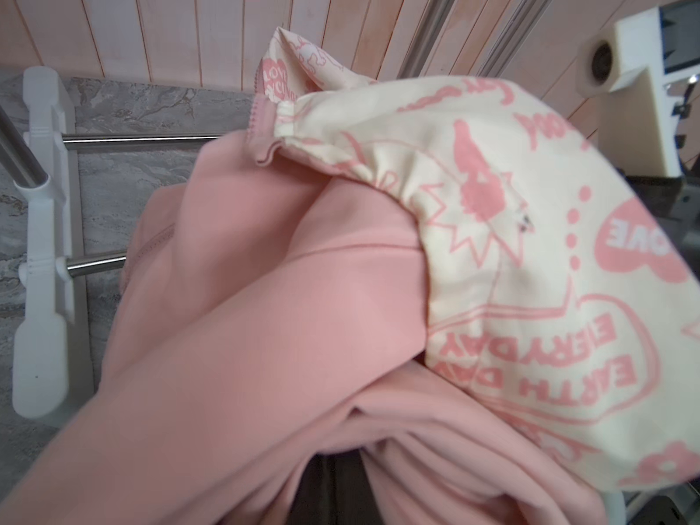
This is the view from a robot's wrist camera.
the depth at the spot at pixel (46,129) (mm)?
298 mm.
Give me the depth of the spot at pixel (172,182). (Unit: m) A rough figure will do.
0.36 m.
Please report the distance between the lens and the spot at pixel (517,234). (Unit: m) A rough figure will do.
0.07 m.
